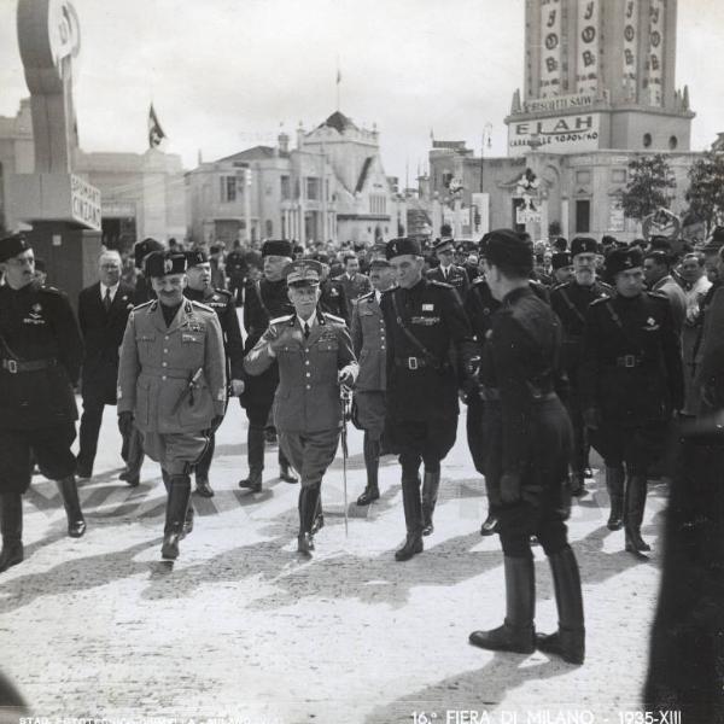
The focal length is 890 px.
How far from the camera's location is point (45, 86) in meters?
7.48

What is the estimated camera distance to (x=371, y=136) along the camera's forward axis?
31.6 ft

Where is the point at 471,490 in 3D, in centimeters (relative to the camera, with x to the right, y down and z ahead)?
(88, 104, 721)

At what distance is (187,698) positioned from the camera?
380cm

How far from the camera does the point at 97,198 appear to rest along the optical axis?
10195 mm

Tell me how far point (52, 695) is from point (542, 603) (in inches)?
98.3

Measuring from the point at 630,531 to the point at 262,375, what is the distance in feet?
11.3

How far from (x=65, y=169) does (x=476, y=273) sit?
661cm

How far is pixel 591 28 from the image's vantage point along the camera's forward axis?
144 feet

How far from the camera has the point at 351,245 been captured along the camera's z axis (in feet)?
90.7

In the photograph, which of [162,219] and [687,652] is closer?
[687,652]

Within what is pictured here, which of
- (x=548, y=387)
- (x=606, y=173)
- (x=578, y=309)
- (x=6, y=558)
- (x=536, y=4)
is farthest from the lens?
(x=606, y=173)

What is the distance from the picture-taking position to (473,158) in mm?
56344

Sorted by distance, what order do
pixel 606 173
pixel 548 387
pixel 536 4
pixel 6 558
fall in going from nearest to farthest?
pixel 548 387
pixel 6 558
pixel 536 4
pixel 606 173

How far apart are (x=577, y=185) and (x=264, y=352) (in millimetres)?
51551

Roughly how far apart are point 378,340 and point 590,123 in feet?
168

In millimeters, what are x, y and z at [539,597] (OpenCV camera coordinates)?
(974, 1290, 4871)

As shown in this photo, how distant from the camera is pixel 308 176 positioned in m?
28.7

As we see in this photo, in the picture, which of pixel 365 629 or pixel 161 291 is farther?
pixel 161 291

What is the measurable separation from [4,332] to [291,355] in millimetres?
1804

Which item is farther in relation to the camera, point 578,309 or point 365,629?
point 578,309

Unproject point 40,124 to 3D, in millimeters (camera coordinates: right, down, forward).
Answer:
(-3134, -2311, 8680)

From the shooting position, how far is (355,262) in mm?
13656
